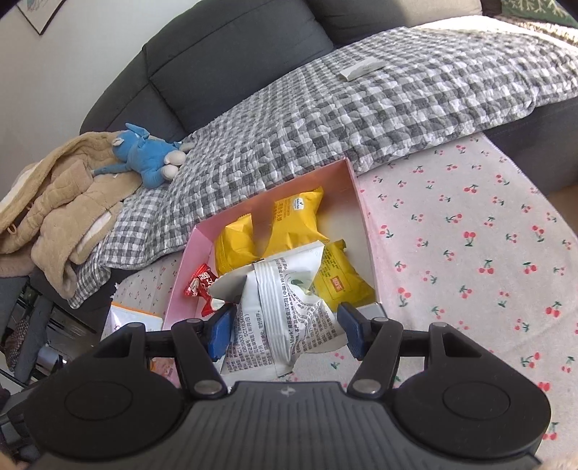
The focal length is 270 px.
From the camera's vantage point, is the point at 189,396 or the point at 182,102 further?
the point at 182,102

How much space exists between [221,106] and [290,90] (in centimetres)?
31.6

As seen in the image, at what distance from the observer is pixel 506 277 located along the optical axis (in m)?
0.170

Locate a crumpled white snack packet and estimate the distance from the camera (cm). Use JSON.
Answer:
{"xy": [280, 304], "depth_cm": 11.7}

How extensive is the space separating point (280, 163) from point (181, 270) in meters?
0.205

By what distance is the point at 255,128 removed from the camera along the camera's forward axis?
0.485 metres

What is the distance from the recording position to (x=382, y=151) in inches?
12.25

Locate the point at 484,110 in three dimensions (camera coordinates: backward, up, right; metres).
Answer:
(-0.251, 0.180, 0.265)

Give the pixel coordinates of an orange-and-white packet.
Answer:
[134, 315]

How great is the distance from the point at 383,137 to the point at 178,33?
0.835m

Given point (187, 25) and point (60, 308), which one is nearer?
point (187, 25)

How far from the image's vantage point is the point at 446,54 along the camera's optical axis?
0.290 meters

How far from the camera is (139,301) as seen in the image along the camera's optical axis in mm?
460

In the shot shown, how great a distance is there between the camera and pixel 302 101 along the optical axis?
42.5 cm

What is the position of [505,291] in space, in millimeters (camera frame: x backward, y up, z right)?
(-164, -38, 180)

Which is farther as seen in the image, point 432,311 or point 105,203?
point 105,203

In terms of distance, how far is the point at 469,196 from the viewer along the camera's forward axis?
0.233 meters

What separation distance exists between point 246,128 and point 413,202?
0.393 metres

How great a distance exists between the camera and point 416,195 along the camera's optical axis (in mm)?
273
